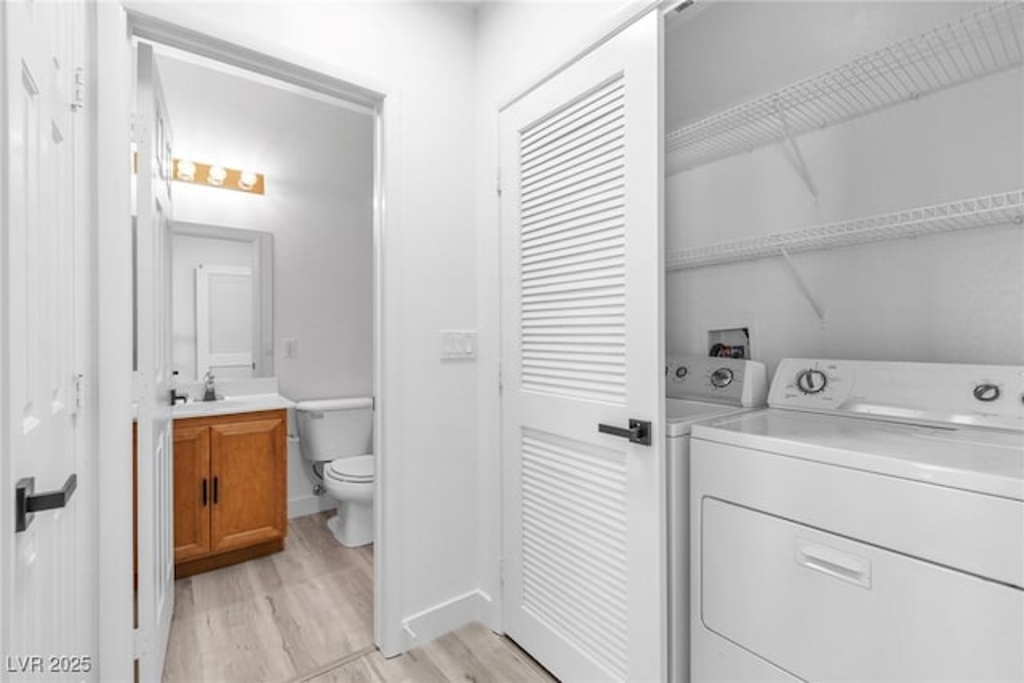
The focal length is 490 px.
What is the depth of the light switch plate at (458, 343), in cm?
201.5
